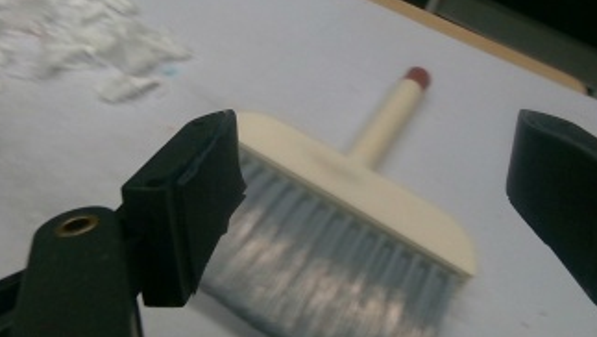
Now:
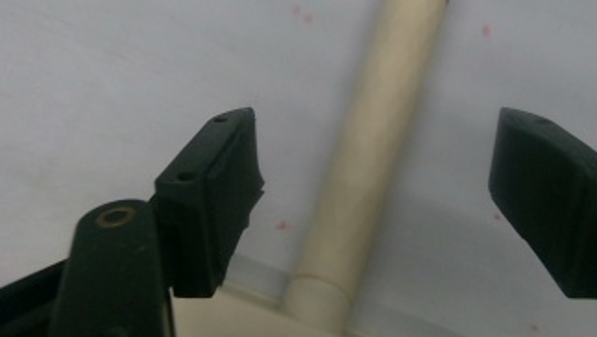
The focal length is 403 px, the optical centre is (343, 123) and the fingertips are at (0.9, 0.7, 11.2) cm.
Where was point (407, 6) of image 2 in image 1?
[406, 90]
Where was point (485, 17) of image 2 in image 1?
[437, 114]
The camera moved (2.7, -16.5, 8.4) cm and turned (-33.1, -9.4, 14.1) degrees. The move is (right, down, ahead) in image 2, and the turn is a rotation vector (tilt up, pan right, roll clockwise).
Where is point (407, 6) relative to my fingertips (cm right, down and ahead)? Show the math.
Match in image 1: (406, 90)
Lens distortion: small
With the camera's turn undone = (406, 90) rotated by (33.1, 9.4, -14.1) degrees = (457, -228)
Parallax in y = -228 - 6 = -234 px
Pixels from centre = -228 - 123 = -351 px
Depth = (focal length * move down - pixels from centre * move ahead) / parallax = (403 * (-16.5) - (-351) * 8.4) / (-234) = (-6649.5 - (-2948.4)) / (-234) = -3701.1 / (-234) = 15.8 cm
Right of the camera = (x - centre x) * depth / focal length = (407 - 343) * 15.8 / 403 = 2.5 cm
Down from the camera = (y - centre y) * depth / focal length = (6 - 123) * 15.8 / 403 = -4.6 cm
Offset = (right, down, depth) - fingertips = (2.5, -4.6, 15.8) - (0.9, 0.7, 11.2) = (1.6, -5.3, 4.6) cm
Between the fingers? no
